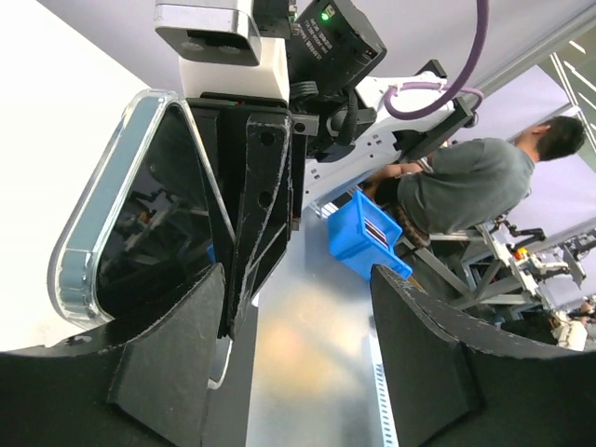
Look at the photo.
### Let me know the depth of the phone.
1) 67 millimetres
2) 113 millimetres
3) 40 millimetres
2

### The phone sideways from the fingers: how far?
1) 50 millimetres to the left
2) 50 millimetres to the right
1

